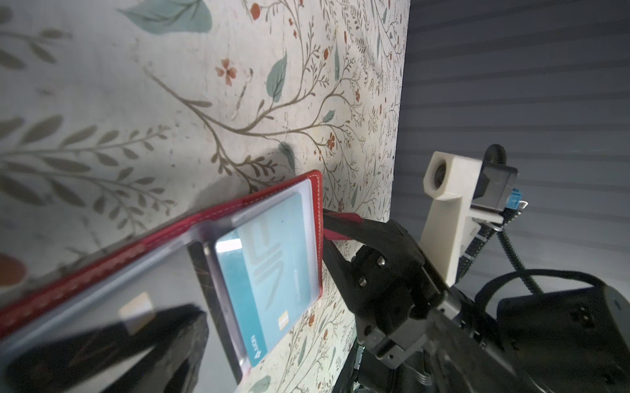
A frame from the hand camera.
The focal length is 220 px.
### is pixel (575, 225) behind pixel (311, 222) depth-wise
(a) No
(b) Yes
(b)

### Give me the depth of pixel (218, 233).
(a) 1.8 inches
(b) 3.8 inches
(b)

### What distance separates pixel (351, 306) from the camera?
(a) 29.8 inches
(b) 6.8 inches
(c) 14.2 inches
(b)

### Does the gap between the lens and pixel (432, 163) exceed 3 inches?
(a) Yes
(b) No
(a)

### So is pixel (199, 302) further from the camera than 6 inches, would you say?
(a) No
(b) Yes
(a)

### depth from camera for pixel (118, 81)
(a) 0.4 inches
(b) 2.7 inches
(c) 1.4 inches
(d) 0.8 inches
(b)

